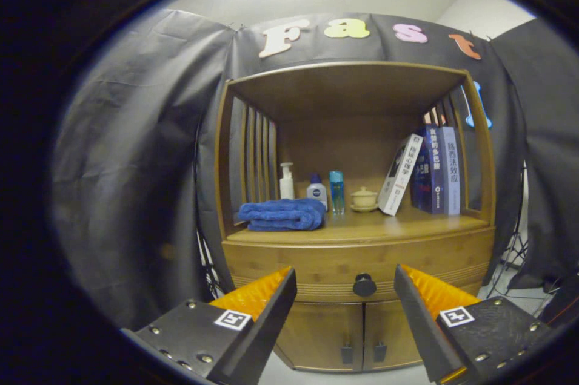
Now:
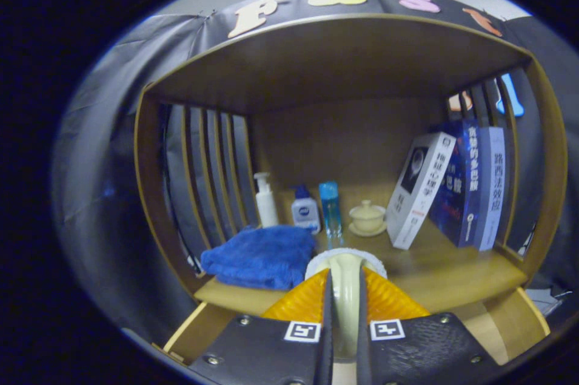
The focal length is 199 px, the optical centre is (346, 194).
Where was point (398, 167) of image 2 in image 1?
[387, 164]
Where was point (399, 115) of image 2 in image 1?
[387, 128]
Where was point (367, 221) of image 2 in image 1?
[363, 198]
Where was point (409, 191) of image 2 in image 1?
[393, 176]
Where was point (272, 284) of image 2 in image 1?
[298, 223]
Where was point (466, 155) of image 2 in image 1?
[429, 146]
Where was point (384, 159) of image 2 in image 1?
[376, 159]
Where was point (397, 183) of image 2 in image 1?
[386, 175]
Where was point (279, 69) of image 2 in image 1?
[313, 90]
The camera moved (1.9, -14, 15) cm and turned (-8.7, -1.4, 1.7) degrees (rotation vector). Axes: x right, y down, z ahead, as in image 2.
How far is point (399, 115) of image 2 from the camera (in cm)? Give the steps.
In image 1: (387, 128)
Lens distortion: too large to triangulate
Estimated depth ≈ 46.1 cm
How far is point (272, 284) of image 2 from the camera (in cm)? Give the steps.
In image 1: (298, 223)
Lens distortion: too large to triangulate
Estimated depth ≈ 24.4 cm
